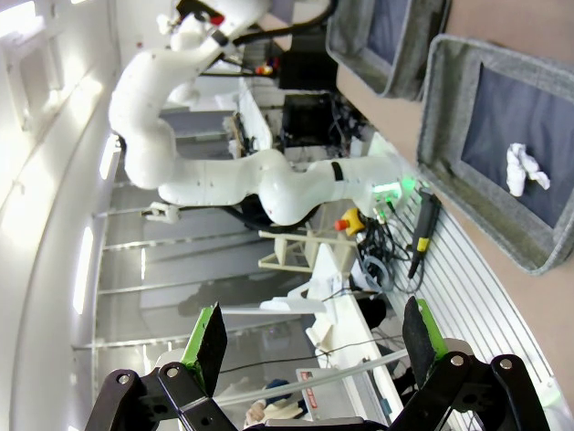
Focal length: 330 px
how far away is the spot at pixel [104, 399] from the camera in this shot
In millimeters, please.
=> 87 millimeters.
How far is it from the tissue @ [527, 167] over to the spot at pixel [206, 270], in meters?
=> 3.171 meters.
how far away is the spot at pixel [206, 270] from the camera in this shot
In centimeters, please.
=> 324.4 centimeters.
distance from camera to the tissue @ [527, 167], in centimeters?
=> 33.5 centimeters.
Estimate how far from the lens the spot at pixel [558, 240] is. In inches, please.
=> 12.1 inches.
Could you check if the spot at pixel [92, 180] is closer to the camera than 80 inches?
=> No.
